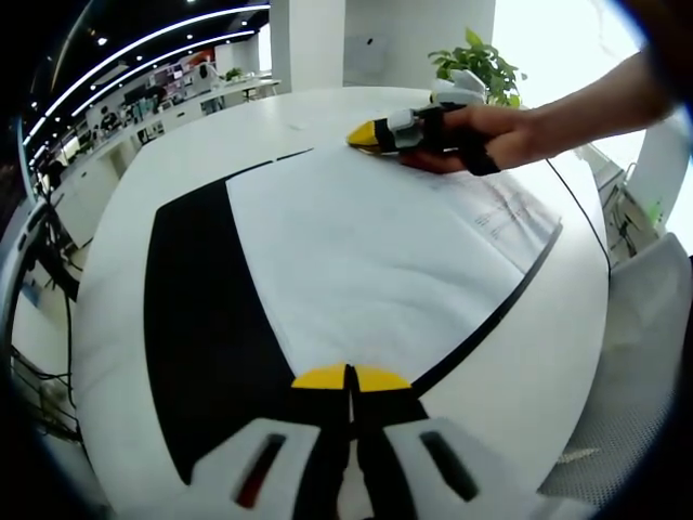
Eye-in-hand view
Is the spot at 165,230 further back in the scene than the spot at 536,206? Answer yes or no.
Answer: no
Depth ordering question: the spot at 518,320 in front of the spot at 225,378 relative to the camera? Answer yes or no.
Answer: no
What's the as-the-crow-flies distance from the spot at 309,211 to the spot at 408,345?
Answer: about 0.146 m
What distance separates the spot at 467,91 from the camera?
Answer: about 0.186 m
What's the distance to the spot at 309,211 from the camera position?
Answer: about 0.209 m
Say the depth of the spot at 408,345.
Answer: about 0.129 m
how far is the spot at 467,91 from the spot at 536,206 in real life
Answer: about 0.179 m
Not the pixel distance, the real one: how far is the spot at 518,320 from the spot at 165,230?
Answer: about 0.361 m
